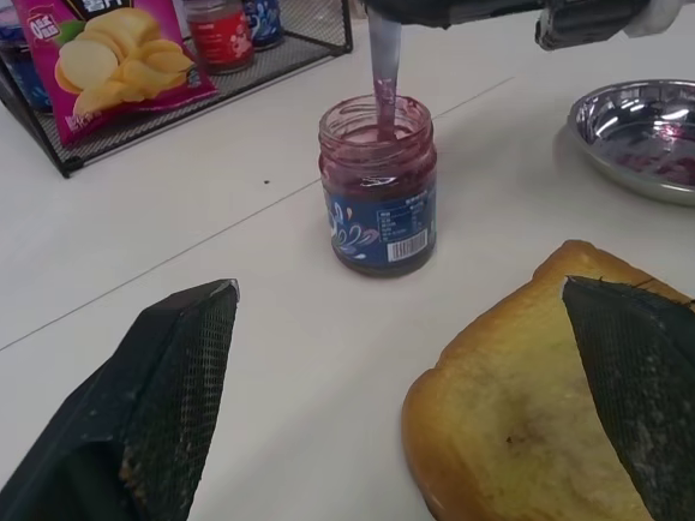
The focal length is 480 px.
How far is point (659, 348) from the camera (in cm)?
6.9
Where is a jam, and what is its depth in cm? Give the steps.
Pixel: (377, 172)
Opposite edges: (324, 186), (433, 186)
Apparent span = 433 − 324 = 109 px
Real span ≈ 5.3 cm
Depth = focal length × real span ÷ apparent span = 480 × 5.3 ÷ 109 = 23.3 cm
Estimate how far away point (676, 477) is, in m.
0.067
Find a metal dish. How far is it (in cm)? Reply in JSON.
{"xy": [667, 138], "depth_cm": 32.1}
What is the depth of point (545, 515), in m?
0.148
